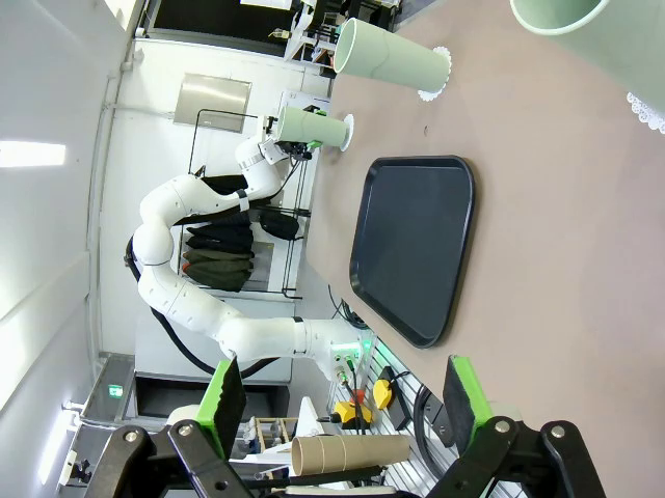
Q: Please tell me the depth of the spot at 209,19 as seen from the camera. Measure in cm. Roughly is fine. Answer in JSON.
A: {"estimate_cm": 363}
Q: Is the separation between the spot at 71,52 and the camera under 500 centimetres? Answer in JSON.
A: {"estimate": true}
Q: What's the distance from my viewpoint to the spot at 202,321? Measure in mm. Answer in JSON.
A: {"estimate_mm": 864}
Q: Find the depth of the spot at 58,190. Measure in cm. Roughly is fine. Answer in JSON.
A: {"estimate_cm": 277}
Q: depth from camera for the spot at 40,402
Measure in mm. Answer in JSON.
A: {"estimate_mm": 2533}
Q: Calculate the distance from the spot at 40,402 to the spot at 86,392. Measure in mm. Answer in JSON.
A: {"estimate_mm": 1361}
